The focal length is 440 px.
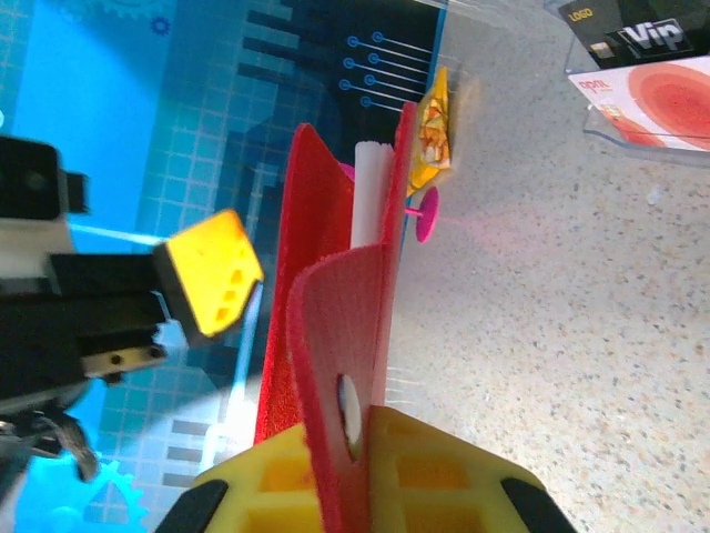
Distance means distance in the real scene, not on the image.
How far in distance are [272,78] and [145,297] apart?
1.836ft

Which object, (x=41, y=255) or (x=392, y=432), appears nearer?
(x=392, y=432)

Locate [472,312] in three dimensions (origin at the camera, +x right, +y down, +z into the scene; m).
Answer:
(0.104, 0.037, 0.391)

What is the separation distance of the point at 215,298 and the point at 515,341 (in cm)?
21.3

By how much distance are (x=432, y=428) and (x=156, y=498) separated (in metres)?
0.741

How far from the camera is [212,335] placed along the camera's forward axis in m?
0.222

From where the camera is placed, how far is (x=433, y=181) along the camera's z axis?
572mm

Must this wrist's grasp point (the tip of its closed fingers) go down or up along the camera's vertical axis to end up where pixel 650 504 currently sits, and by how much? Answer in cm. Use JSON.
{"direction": "down", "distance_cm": 6.7}

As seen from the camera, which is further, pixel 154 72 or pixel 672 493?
pixel 154 72

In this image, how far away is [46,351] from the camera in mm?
182

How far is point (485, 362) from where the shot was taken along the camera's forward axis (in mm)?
350

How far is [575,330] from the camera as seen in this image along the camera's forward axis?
0.254 m

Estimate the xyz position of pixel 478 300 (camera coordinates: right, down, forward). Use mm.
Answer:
(108, 26, 383)

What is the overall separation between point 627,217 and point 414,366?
327 millimetres

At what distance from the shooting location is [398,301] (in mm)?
628

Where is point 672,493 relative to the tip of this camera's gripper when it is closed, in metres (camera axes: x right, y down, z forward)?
(0.129, 0.057, 0.085)

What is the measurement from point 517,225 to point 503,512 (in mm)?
312

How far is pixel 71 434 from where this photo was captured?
0.734 feet

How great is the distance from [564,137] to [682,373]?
180 millimetres

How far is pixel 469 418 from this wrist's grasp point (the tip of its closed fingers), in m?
0.293

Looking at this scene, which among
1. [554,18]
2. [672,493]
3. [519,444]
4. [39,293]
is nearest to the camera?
[672,493]

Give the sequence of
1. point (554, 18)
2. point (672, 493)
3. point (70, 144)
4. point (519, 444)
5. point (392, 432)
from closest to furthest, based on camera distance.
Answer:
point (392, 432), point (672, 493), point (519, 444), point (554, 18), point (70, 144)

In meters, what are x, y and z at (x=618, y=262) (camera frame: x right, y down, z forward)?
(0.140, -0.004, 0.230)

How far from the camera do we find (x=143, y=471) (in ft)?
2.168

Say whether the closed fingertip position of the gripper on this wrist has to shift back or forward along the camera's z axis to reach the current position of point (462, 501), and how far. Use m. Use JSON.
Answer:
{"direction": "back", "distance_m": 0.035}

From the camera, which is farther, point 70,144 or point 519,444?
point 70,144

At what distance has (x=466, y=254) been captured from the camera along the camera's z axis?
42.6cm
